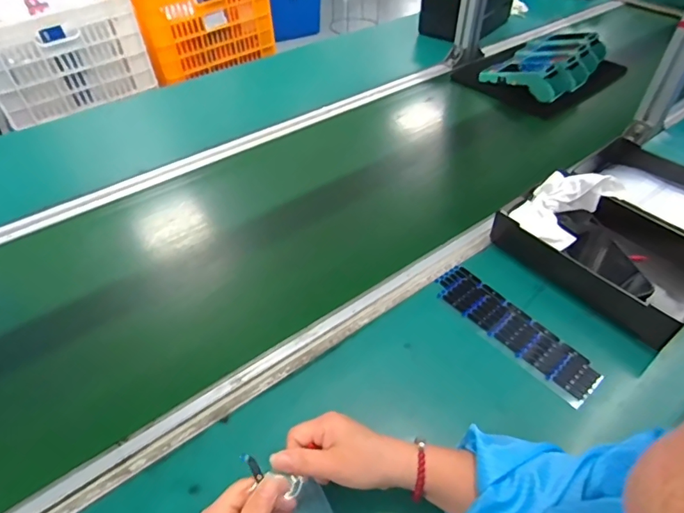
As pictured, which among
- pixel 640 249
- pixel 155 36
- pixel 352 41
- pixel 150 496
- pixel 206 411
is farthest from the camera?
pixel 155 36

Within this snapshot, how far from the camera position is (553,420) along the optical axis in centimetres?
51.2

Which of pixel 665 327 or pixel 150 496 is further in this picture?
pixel 665 327

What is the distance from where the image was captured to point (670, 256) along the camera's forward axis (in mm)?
666

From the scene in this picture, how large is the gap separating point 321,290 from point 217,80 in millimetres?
793

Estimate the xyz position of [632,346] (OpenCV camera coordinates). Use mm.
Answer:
(355, 110, 572)

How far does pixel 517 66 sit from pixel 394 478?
0.946 m

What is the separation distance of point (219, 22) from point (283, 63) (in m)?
0.422

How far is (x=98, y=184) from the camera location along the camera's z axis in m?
1.188

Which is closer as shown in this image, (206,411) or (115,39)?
(206,411)

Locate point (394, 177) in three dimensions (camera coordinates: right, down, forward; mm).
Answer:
(96, -144, 852)

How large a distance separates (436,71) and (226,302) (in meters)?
0.719

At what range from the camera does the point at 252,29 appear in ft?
5.619

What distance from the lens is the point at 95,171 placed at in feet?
3.884

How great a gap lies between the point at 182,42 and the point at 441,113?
41.45 inches

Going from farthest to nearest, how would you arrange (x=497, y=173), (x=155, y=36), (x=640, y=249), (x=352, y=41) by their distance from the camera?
1. (x=155, y=36)
2. (x=352, y=41)
3. (x=497, y=173)
4. (x=640, y=249)

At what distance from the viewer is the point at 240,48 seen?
173.1cm

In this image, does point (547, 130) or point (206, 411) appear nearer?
point (206, 411)

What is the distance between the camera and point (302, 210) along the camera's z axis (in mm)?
876

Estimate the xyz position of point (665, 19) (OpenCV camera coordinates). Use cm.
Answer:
(95.7, -70.0, 138.4)

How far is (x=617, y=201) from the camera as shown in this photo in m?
0.673

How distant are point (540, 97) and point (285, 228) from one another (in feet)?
1.949

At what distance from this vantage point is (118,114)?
3.993ft
